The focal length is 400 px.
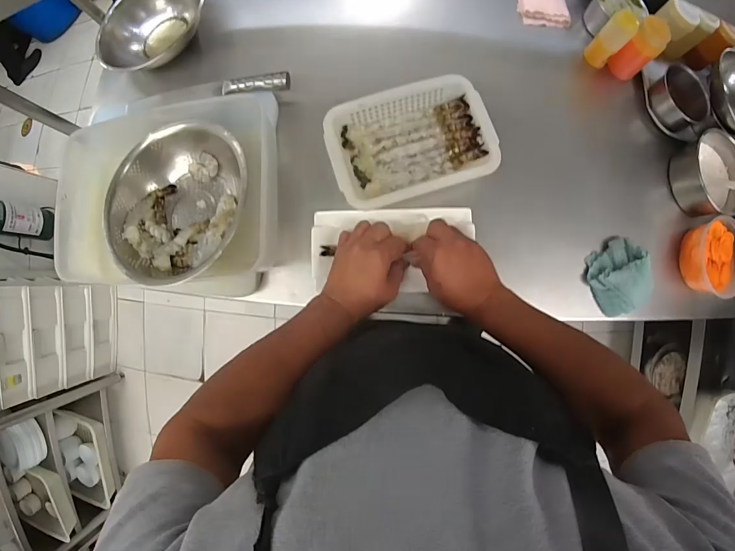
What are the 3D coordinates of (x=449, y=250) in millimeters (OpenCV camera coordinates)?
(102, -30, 483)

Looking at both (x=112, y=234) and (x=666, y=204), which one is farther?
(x=666, y=204)

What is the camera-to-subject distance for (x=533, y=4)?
21.99 inches

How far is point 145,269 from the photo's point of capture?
1.689 ft

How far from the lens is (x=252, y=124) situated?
569mm

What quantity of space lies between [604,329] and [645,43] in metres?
1.147

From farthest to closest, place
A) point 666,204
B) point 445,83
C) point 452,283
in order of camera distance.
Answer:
point 666,204, point 445,83, point 452,283

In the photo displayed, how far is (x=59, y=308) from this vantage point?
3.523 feet

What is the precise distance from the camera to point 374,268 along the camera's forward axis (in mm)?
500

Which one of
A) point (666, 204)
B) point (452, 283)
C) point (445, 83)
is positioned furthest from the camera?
point (666, 204)

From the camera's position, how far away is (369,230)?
53.1 centimetres

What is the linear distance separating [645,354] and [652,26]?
1159 mm

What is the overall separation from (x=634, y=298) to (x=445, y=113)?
42.5 cm

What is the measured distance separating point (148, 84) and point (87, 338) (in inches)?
43.57

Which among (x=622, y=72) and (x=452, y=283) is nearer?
(x=452, y=283)

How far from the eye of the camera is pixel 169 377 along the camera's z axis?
1.464 meters

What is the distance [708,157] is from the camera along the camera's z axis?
0.506 metres

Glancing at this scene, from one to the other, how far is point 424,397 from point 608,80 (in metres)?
0.728

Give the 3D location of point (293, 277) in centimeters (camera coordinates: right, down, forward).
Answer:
(-11.6, 0.4, 62.3)

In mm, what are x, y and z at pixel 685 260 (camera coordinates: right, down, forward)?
(563, -15, 539)

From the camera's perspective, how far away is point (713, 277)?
506 mm

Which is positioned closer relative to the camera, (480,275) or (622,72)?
(480,275)

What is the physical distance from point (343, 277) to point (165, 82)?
0.515m
